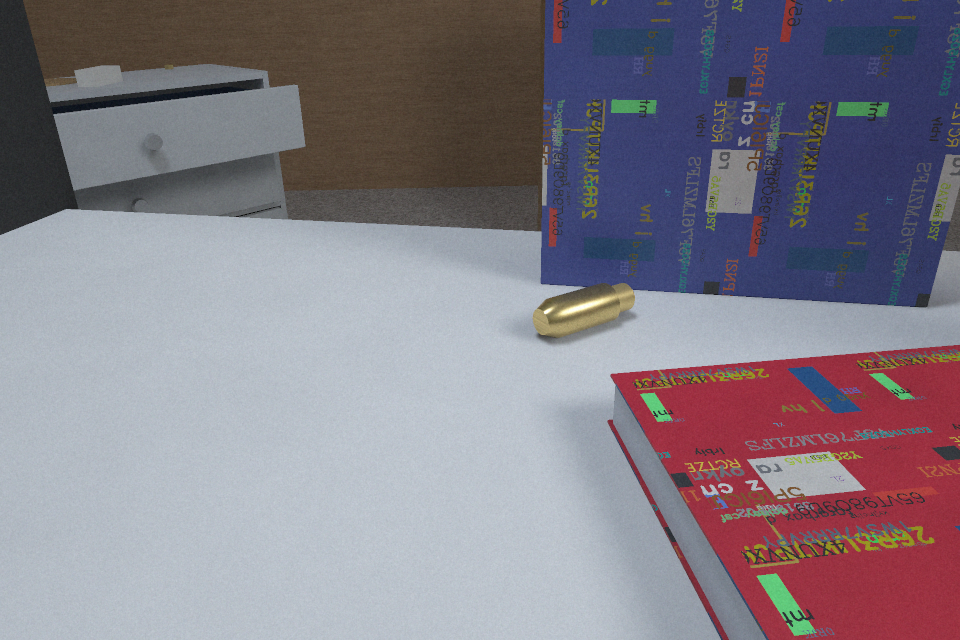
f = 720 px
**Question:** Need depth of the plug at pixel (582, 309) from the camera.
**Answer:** 330 millimetres.

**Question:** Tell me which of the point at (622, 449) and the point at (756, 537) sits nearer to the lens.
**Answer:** The point at (756, 537).

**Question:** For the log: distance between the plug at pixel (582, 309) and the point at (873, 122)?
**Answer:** 158 millimetres.

